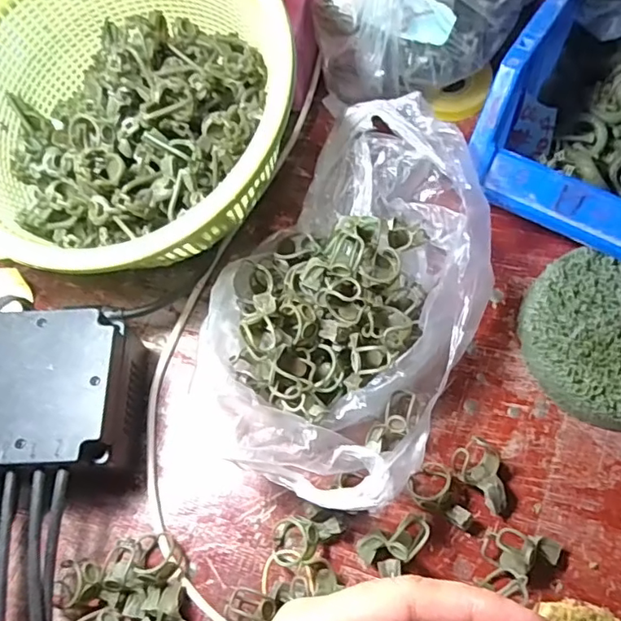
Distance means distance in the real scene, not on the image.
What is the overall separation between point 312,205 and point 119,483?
18.8 centimetres

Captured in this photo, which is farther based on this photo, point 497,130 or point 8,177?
point 8,177

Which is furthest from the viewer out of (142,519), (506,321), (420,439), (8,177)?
(8,177)

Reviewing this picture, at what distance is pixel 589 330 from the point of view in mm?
285

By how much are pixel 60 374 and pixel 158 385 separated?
5.6 cm

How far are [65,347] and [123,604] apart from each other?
12.9 centimetres

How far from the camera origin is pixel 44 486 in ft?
0.852

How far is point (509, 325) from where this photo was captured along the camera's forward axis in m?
0.315

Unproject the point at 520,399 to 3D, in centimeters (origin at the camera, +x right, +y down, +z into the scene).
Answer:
(11.6, 4.9, 29.5)

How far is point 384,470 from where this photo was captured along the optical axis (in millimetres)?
241

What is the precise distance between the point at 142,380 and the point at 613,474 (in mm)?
258

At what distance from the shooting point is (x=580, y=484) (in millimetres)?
272

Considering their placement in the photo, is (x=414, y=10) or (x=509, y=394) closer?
(x=509, y=394)

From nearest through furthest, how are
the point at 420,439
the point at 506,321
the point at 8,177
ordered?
the point at 420,439 < the point at 506,321 < the point at 8,177

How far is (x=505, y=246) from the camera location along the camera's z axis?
339 mm

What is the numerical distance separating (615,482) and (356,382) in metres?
0.145

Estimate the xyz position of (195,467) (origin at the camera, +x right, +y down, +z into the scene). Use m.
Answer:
(-0.075, 0.105, 0.364)

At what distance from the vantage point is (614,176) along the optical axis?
33.8cm

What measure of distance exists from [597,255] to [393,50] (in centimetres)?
17.2

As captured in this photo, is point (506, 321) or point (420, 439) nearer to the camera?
point (420, 439)

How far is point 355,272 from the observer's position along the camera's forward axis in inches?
11.02

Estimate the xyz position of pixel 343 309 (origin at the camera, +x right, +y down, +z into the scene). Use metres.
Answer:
(0.018, 0.001, 0.289)

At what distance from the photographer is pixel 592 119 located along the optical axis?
0.351 meters
